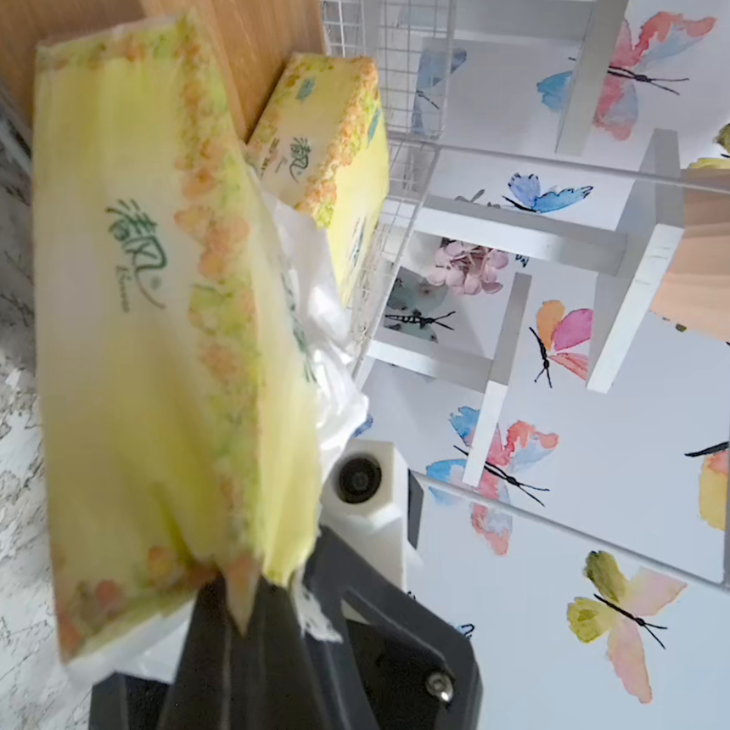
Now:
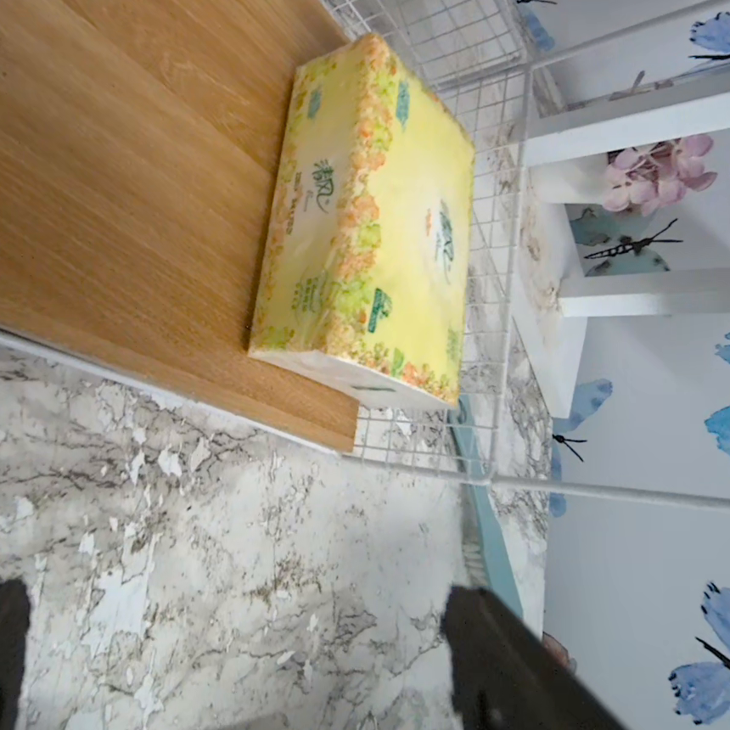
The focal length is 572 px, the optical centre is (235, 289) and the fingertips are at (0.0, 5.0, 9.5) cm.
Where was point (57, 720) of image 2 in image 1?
out of view
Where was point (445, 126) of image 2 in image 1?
[384, 160]
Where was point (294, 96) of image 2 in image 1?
[287, 75]
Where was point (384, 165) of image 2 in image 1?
[349, 165]
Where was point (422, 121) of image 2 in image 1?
[377, 147]
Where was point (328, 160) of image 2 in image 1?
[308, 141]
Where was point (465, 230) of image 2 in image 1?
[365, 248]
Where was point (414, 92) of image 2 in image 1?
[380, 122]
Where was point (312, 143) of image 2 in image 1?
[296, 121]
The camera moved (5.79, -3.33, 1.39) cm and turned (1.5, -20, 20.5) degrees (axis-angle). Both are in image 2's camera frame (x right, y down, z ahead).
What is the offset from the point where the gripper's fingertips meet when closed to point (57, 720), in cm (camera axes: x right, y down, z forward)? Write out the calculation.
In image 1: out of view, so can't triangulate
Estimated depth: about 17.8 cm
Right of the camera: about -5.6 cm
Down from the camera: about 12.5 cm
From the fingertips = (right, down, depth) - fingertips = (-5.6, 12.5, 17.8) - (0.0, 5.0, 9.5) = (-5.6, 7.5, 8.3) cm
Between the fingers? no
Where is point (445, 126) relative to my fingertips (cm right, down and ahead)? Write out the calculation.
In image 1: (384, 160)
Lens distortion: small
With the camera's turn undone = (384, 160) rotated by (-1.5, 20, -20.5) degrees = (557, 68)
Shift in x = 557 - 445 = 112 px
Pixels from centre = 557 - 235 = 322 px
Depth = (focal length * move right - pixels from centre * move ahead) / shift = (572 * 5.79 - 322 * 1.39) / 112 = (3311.88 - 447.58) / 112 = 2864.3 / 112 = 25.6 cm
Right of the camera: about 9.4 cm
Down from the camera: about -6.8 cm
From the fingertips = (right, down, depth) - fingertips = (9.4, -6.8, 25.6) - (0.0, 5.0, 9.5) = (9.4, -11.8, 16.1) cm
Between the fingers? no
